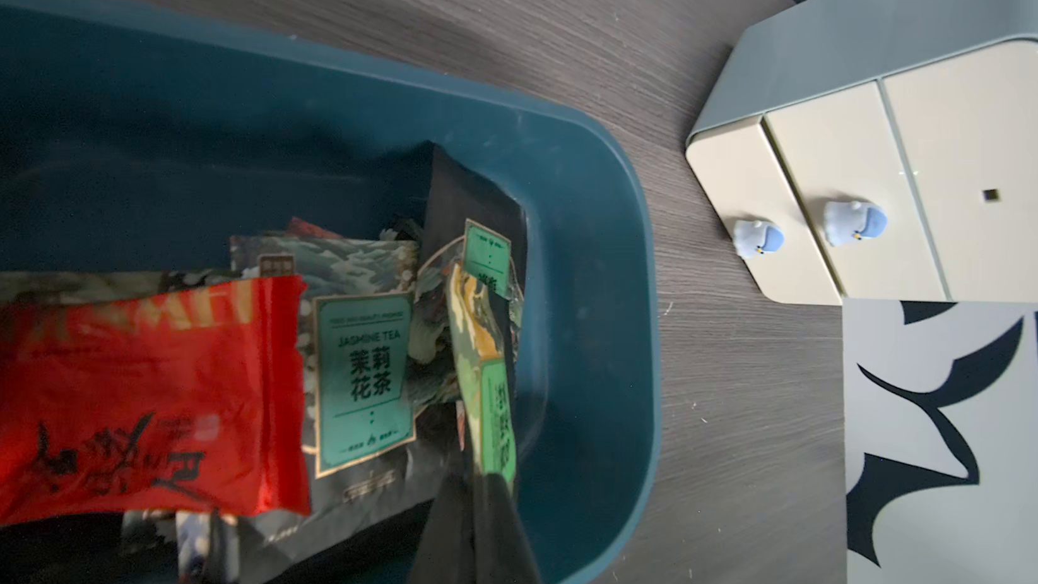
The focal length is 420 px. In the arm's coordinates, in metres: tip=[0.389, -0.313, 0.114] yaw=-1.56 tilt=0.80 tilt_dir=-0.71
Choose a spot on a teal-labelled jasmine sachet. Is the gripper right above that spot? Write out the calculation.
Teal-labelled jasmine sachet: pixel (366, 382)
Going straight down, the gripper lands at: (372, 444)
Offset right in the image ≈ -0.003 m
Offset up in the image ≈ 0.019 m
Image right, in the arm's axes = (cos(yaw), sin(yaw)) = (cos(-1.56), sin(-1.56)) = (0.011, -1.000)
Image up, in the arm's axes = (-sin(yaw), cos(yaw)) = (1.000, 0.011)
Move = offset right × image right + offset up × image up = -0.003 × (0.011, -1.000) + 0.019 × (1.000, 0.011) = (0.019, 0.003) m
Goal = tip + move = (0.389, -0.313) + (0.019, 0.003) = (0.408, -0.310) m
Distance to move = √(0.019² + 0.003²) = 0.019 m
Lined up (within 0.02 m)? 0.019 < 0.02, so yes
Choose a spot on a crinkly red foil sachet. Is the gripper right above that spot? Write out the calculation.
Crinkly red foil sachet: pixel (105, 401)
Going straight down, the gripper lands at: (372, 444)
Offset right in the image ≈ -0.069 m
Offset up in the image ≈ 0.020 m
Image right, in the arm's axes = (cos(yaw), sin(yaw)) = (cos(-1.56), sin(-1.56)) = (0.011, -1.000)
Image up, in the arm's axes = (-sin(yaw), cos(yaw)) = (1.000, 0.011)
Move = offset right × image right + offset up × image up = -0.069 × (0.011, -1.000) + 0.020 × (1.000, 0.011) = (0.019, 0.069) m
Goal = tip + move = (0.389, -0.313) + (0.019, 0.069) = (0.408, -0.244) m
Distance to move = √(0.019² + 0.069²) = 0.072 m
Lined up (within 0.02 m)? 0.072 ≥ 0.02, so no
